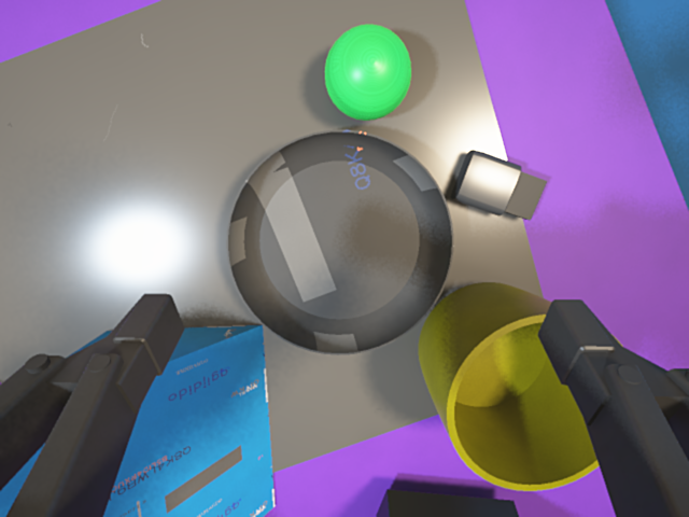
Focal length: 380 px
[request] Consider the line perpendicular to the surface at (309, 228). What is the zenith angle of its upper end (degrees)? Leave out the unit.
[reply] 0
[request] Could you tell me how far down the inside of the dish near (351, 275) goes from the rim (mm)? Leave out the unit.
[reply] 20
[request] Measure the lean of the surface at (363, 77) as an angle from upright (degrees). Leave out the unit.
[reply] 69
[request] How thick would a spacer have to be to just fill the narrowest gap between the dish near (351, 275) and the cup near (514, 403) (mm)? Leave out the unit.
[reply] 9
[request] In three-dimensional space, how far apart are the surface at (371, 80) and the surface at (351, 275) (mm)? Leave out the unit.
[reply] 106
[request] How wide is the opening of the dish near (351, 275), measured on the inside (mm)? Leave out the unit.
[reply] 120
